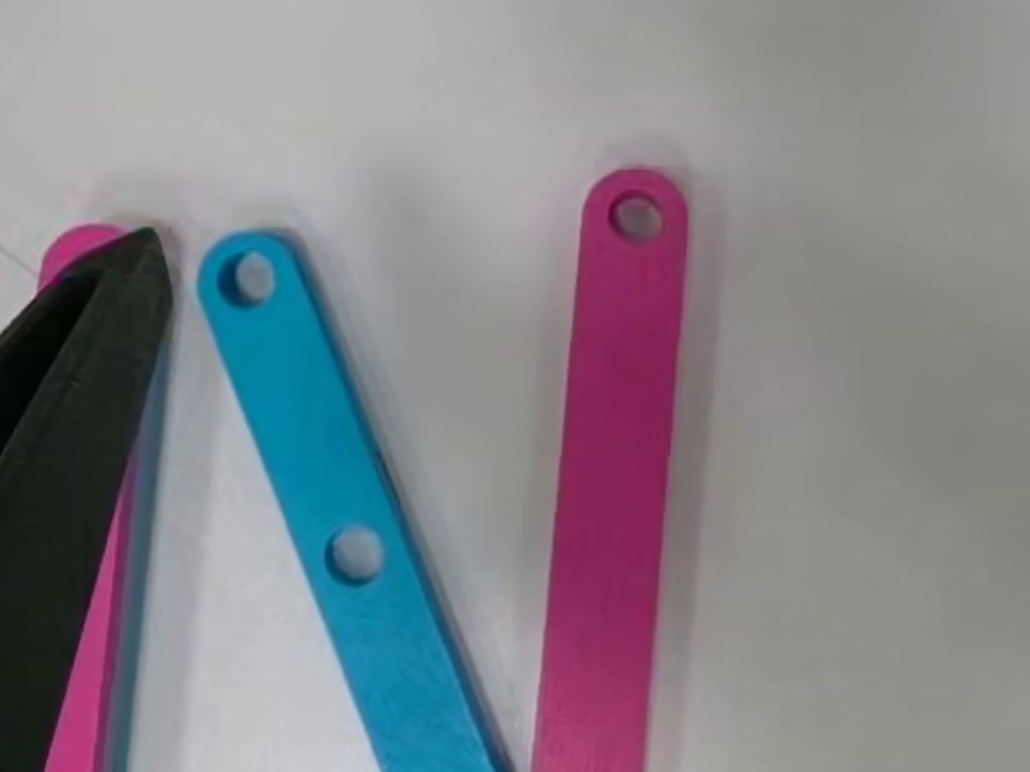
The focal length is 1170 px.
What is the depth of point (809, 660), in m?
0.190
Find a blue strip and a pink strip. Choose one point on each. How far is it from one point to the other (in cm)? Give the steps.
Blue strip: at (288, 376), depth ≈ 19.7 cm
Pink strip: at (590, 747), depth ≈ 18.4 cm
Offset in the image plane ≈ 7.7 cm
Depth offset = 19.7 - 18.4 = 1.3 cm
Total distance = sqrt(offset in the image plane^2 + depth offset^2) = sqrt(7.7^2 + 1.3^2) = 7.8 cm
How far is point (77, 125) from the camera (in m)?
0.213
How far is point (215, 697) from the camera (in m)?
0.199
